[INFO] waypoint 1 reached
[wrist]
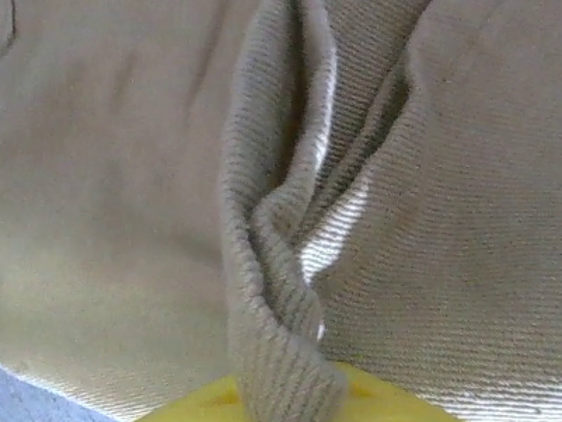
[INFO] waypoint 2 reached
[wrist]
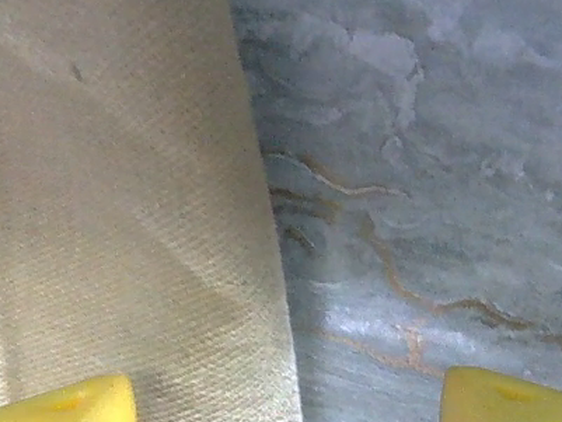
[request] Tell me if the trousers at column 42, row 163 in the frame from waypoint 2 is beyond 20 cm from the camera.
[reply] nope
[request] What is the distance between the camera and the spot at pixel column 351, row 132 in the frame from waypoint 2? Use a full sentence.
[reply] The camera is separated from the spot at pixel column 351, row 132 in the frame from waypoint 2 by 10.4 cm.
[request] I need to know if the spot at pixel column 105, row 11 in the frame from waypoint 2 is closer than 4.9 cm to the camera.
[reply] nope
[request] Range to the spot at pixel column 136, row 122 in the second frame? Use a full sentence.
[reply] The spot at pixel column 136, row 122 in the second frame appears at a camera distance of 10.2 cm.
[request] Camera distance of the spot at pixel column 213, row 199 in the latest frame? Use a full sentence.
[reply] The z-distance from the camera to the spot at pixel column 213, row 199 in the latest frame is 10.3 cm.
